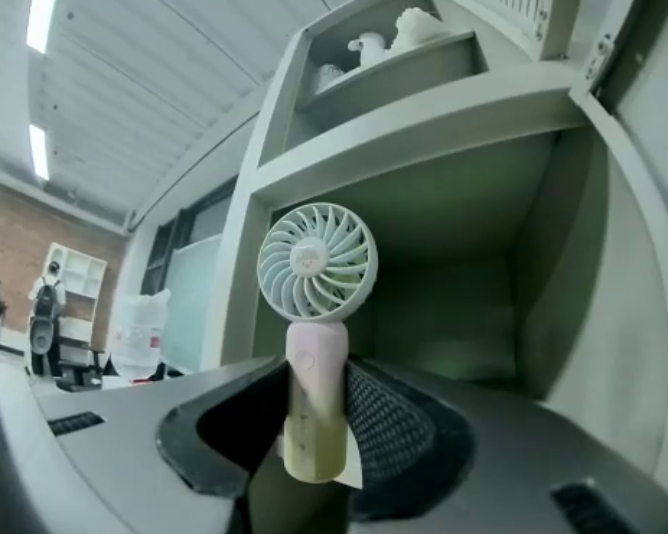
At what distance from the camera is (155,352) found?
2.965 ft

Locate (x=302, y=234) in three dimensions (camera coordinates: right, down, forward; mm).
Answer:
(-16, -17, 110)

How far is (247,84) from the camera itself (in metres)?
1.268

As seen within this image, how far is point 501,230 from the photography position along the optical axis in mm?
288

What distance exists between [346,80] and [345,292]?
1.063ft

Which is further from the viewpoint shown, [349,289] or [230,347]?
[230,347]

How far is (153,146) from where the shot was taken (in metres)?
1.691

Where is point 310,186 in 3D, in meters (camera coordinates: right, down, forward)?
(-0.018, -0.064, 0.165)

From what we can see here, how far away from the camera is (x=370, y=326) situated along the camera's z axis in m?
0.466

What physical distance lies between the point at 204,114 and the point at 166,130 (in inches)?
19.50

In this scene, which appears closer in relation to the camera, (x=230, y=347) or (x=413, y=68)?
(x=230, y=347)

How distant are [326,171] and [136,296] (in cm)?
129.9

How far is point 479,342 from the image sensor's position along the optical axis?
0.384 m

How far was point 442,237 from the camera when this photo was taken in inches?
12.43

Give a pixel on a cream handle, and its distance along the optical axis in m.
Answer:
(315,394), 0.097 m

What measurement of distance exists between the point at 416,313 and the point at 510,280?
0.206 metres

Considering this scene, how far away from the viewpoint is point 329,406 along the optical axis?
9.7cm

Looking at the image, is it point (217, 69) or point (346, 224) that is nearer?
point (346, 224)
